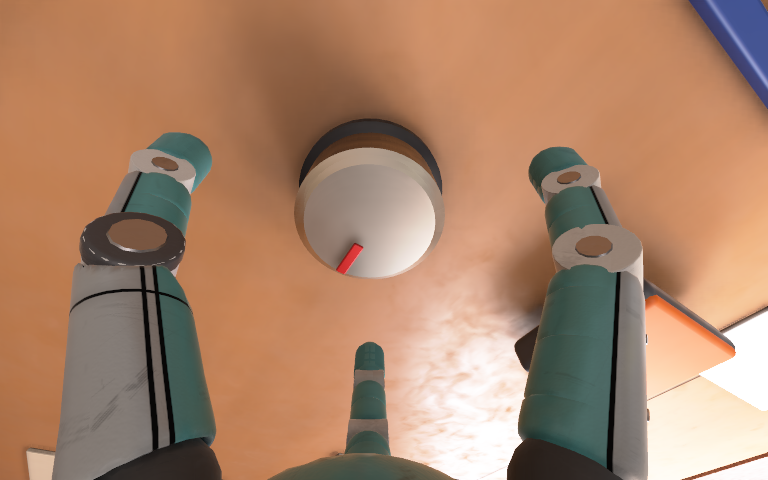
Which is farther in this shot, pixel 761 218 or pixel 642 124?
pixel 761 218

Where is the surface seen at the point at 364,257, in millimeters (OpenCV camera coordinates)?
(-11, 10, 158)

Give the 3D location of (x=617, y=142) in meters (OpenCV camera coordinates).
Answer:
(0.141, -0.059, 0.171)

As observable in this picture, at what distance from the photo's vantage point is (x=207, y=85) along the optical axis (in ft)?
0.492

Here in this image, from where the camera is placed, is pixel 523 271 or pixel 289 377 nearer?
pixel 523 271

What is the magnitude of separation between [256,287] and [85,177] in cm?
12.5

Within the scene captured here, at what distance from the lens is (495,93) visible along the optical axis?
0.155 metres

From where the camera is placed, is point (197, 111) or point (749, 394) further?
point (749, 394)

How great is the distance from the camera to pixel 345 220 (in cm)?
14.5

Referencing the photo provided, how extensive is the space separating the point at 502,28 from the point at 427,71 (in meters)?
0.040

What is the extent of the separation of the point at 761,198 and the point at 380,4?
0.921 ft

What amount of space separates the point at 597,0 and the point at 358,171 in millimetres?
139

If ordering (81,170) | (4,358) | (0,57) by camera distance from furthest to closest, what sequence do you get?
1. (4,358)
2. (81,170)
3. (0,57)

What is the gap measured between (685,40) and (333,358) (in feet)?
1.091

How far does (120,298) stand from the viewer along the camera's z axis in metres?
0.053

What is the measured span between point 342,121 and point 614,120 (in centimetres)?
15.8

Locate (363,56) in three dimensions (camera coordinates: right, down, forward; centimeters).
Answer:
(-1.0, -9.4, 14.4)

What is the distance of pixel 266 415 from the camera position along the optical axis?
34.7 cm

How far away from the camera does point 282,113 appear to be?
0.158 metres

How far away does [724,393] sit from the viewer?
13.42 inches

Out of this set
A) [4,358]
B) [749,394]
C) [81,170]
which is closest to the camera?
[81,170]

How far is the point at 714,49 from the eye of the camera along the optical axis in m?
0.146

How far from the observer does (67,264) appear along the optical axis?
213 millimetres
